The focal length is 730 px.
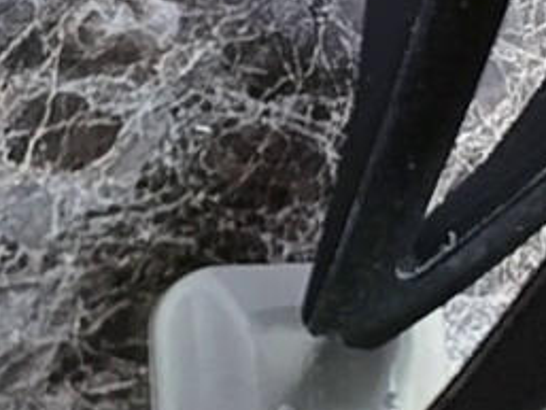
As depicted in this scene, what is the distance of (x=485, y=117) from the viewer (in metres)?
0.149

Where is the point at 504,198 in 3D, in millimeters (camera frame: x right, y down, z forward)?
(32, -1, 96)

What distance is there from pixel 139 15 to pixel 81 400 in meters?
0.070

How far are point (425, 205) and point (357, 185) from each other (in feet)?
0.033

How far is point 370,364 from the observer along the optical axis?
0.107 m

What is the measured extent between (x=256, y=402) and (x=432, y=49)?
55 mm

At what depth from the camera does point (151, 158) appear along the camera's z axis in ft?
0.412

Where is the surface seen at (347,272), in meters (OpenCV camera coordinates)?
(0.009, 0.009, 0.092)

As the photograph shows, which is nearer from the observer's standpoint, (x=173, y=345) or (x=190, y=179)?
(x=173, y=345)

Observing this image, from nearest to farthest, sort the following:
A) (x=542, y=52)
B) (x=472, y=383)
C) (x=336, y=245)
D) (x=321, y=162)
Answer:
(x=472, y=383)
(x=336, y=245)
(x=321, y=162)
(x=542, y=52)

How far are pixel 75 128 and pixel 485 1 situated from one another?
0.251 feet

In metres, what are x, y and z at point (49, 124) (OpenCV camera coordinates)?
(-0.038, -0.014, 0.121)

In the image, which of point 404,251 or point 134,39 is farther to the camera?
point 134,39

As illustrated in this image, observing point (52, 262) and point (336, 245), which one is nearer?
point (336, 245)

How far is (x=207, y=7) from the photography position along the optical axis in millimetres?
135

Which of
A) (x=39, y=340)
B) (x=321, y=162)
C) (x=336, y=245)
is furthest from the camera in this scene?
(x=321, y=162)

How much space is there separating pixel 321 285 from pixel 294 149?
46 mm

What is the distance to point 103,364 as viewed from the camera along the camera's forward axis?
116mm

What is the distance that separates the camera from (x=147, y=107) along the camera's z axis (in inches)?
5.01

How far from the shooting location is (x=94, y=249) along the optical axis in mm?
119

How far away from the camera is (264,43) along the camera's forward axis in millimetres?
137

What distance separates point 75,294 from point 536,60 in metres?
0.112

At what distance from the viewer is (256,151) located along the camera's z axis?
132 millimetres
